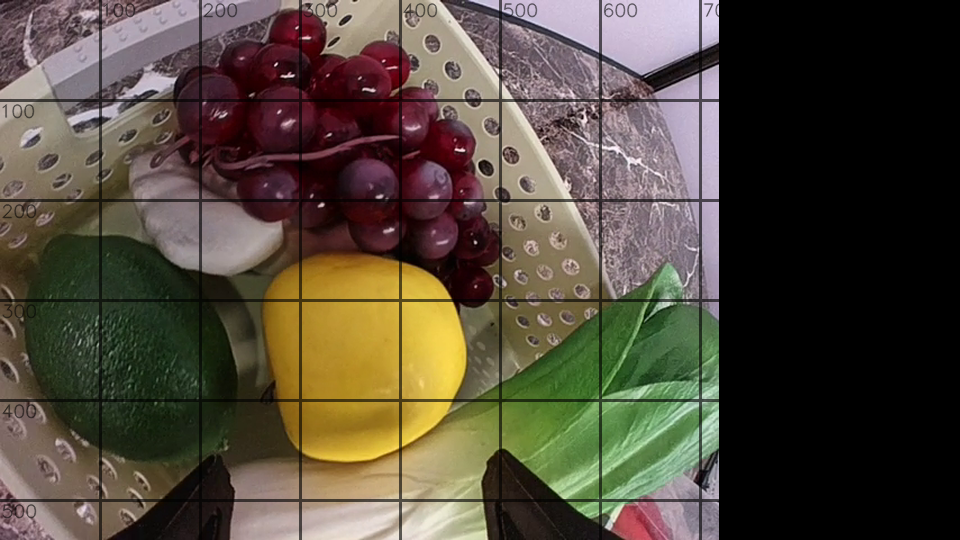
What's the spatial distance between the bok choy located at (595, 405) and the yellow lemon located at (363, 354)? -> 79 mm
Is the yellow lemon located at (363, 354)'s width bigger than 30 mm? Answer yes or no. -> yes
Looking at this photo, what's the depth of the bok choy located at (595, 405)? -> 103 mm
